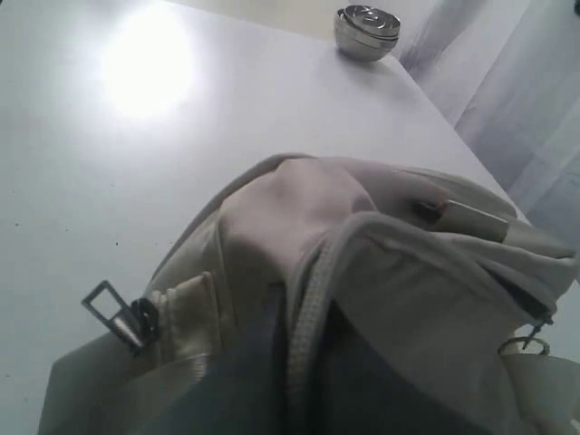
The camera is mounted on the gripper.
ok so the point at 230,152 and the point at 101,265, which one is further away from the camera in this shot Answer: My answer is the point at 230,152.
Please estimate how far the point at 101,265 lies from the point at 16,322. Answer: Close to 8.0 centimetres.
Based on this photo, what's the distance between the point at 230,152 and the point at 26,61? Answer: Close to 30.5 centimetres.
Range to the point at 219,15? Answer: The point at 219,15 sits about 100.3 centimetres away.
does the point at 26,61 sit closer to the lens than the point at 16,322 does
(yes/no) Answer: No.
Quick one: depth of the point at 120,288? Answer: I'd say 38.7 centimetres.
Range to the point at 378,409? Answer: That's 6.4 centimetres.
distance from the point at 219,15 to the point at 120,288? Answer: About 78.6 centimetres, straight-line.
